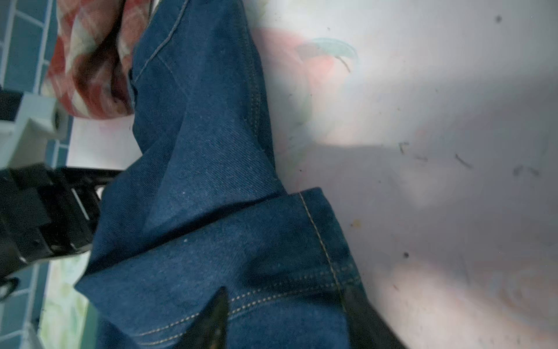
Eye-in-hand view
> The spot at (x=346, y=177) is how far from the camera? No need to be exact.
I'd estimate 6 in.
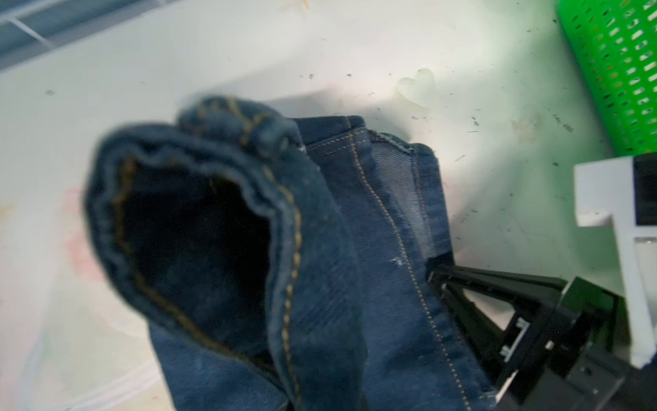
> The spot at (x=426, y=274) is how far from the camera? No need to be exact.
I'd estimate 8 in.
